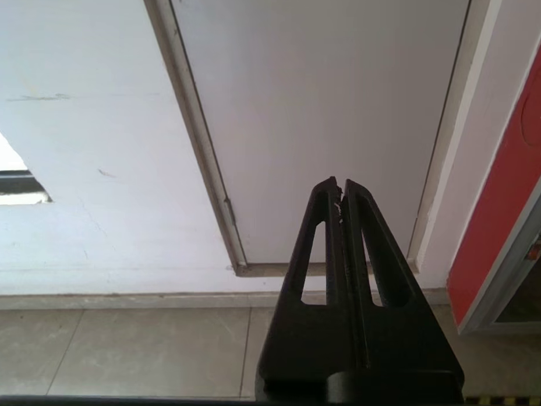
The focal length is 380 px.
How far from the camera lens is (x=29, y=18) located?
2.237ft

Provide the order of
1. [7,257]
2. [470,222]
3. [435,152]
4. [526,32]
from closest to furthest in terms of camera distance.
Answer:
[526,32], [435,152], [470,222], [7,257]

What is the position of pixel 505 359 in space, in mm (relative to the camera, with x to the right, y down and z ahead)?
(718, 478, 1086)

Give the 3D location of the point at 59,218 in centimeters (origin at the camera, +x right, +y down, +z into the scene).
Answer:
(-56.2, 4.0, 107.0)

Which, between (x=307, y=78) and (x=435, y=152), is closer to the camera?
(x=307, y=78)

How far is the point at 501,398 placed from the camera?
3.351 ft

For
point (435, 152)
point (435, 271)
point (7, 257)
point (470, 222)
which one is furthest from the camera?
point (7, 257)

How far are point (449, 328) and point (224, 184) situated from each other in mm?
856

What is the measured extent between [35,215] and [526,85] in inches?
47.13

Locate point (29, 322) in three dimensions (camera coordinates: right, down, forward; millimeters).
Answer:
(-838, 421, 1401)

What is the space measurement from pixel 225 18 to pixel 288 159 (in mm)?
334

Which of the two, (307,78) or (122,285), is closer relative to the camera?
(307,78)

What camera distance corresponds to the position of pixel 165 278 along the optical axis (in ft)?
4.132

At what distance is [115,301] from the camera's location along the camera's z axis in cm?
136.1

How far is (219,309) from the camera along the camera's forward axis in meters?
1.333

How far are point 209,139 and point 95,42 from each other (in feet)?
0.926

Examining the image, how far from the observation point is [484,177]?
83.7 centimetres

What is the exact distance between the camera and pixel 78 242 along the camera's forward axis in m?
1.145

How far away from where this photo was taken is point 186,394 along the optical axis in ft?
3.838

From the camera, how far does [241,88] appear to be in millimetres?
774

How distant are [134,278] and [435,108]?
1.031 metres

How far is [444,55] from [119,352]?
1.273 meters

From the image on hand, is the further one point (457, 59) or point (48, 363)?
point (48, 363)
